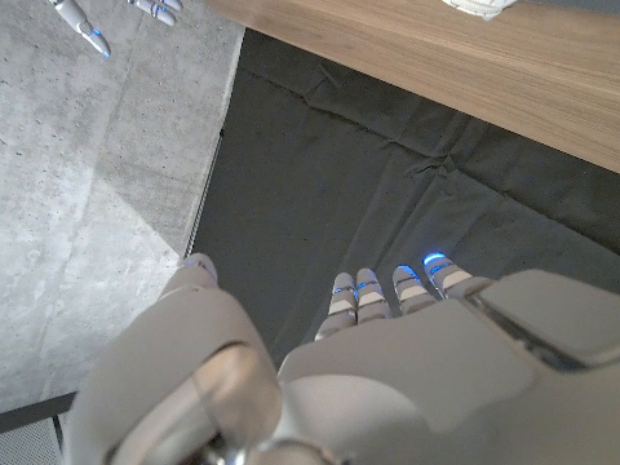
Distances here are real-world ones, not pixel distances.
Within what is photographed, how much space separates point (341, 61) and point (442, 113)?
0.716 feet

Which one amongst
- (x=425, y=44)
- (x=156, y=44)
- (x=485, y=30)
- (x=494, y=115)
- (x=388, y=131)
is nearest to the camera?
(x=485, y=30)

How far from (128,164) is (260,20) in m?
0.529

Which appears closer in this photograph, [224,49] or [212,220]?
[224,49]

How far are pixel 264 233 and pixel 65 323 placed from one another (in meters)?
0.781

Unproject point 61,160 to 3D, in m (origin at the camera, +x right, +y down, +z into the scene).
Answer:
(-0.640, -0.168, 0.714)

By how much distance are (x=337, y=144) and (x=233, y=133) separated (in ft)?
1.393

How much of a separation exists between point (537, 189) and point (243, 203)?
2.447 feet

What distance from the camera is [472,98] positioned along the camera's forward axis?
42.7cm

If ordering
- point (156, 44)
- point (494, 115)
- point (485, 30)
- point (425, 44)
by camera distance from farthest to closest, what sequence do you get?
point (156, 44), point (494, 115), point (425, 44), point (485, 30)

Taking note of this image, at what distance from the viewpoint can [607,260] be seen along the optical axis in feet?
1.444

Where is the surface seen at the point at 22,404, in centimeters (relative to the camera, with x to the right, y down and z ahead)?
(-109.3, 60.3, 100.9)

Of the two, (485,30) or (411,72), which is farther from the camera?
(411,72)

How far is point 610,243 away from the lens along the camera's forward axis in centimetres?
43.9

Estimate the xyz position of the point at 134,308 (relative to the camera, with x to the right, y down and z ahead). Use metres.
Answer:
(-0.735, 0.292, 1.152)

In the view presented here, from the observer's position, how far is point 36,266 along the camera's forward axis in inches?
31.31

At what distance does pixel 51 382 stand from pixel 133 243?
640 millimetres

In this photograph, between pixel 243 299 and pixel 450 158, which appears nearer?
pixel 450 158

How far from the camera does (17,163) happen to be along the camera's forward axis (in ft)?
2.149

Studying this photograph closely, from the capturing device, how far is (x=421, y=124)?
591 millimetres

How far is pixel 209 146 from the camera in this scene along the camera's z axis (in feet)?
3.285

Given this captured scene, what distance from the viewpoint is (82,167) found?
0.755 meters

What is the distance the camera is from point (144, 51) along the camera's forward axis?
2.417 feet
